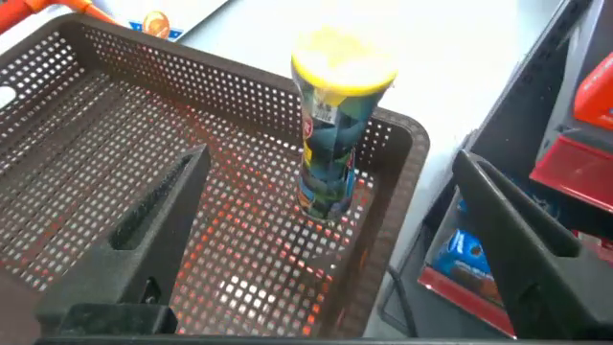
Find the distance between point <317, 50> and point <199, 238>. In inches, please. Around 10 in.
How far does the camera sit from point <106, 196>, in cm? Around 39 cm.
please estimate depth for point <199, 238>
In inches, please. Around 14 in.
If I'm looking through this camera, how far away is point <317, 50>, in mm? Around 208 mm.
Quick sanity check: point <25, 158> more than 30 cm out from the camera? Yes.
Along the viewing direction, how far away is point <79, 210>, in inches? Around 15 in.
